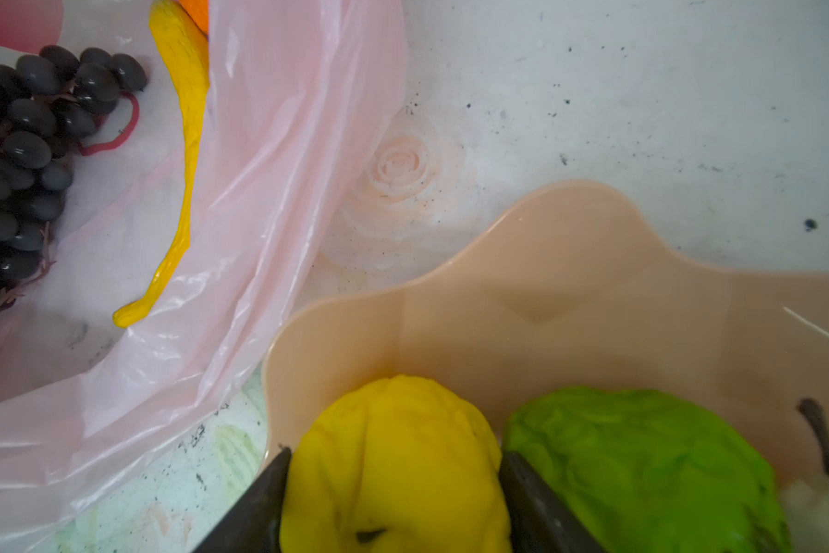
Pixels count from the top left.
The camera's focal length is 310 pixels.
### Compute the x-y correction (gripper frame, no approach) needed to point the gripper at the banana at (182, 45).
11.8 cm to the left / 12.4 cm up

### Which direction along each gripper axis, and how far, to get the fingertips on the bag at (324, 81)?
2.1 cm to the left / 9.8 cm up / 5.2 cm forward

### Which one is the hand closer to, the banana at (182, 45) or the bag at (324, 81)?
the bag

